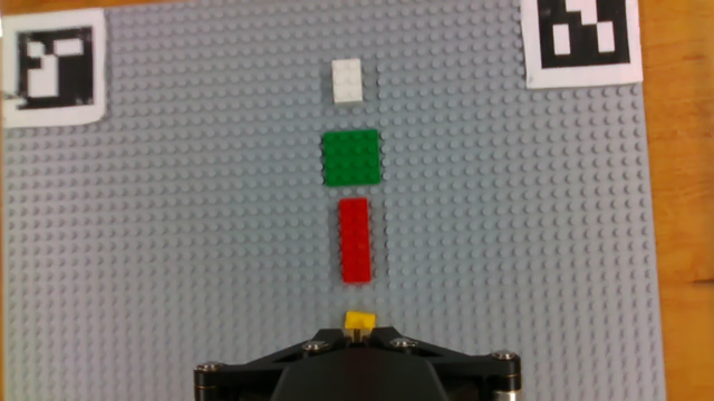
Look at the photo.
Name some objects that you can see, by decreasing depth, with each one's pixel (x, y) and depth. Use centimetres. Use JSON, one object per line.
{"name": "black and white marker", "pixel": [54, 62], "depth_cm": 30.8}
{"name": "gray lego baseplate", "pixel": [256, 175], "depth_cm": 29.8}
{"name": "green lego brick", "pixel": [349, 157], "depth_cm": 29.0}
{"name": "white lego brick", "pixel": [346, 74], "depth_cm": 28.8}
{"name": "black and white marker", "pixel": [567, 42], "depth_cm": 28.8}
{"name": "yellow lego brick", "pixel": [355, 320], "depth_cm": 28.5}
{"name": "red lego brick", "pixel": [354, 218], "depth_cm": 28.3}

